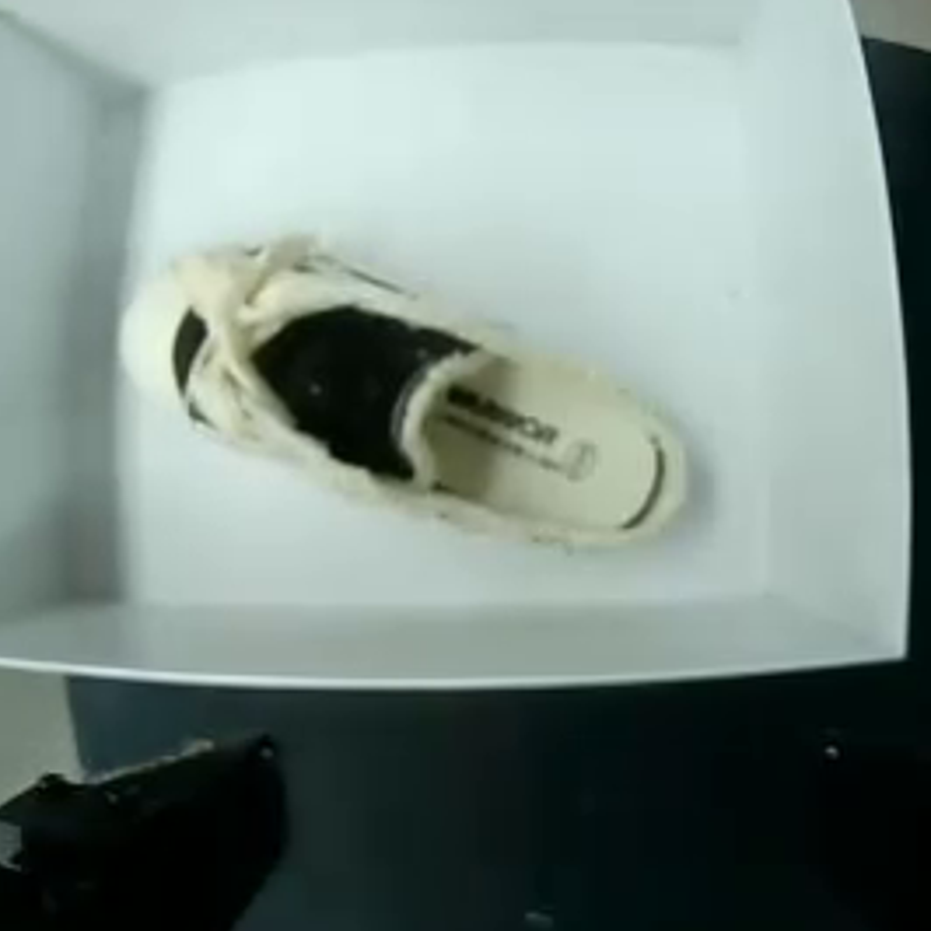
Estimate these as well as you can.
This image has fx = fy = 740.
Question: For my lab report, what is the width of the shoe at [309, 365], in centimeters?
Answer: 7.7 centimeters

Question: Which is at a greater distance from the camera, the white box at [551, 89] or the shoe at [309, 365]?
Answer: the white box

